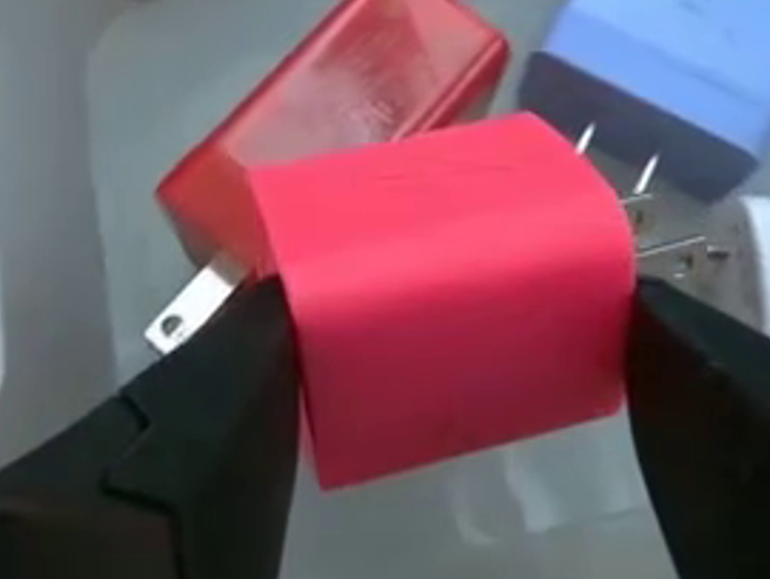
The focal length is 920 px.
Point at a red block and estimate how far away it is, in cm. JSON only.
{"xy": [452, 235], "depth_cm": 9.9}
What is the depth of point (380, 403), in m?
0.100
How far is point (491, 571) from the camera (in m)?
0.161
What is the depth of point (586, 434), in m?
0.168
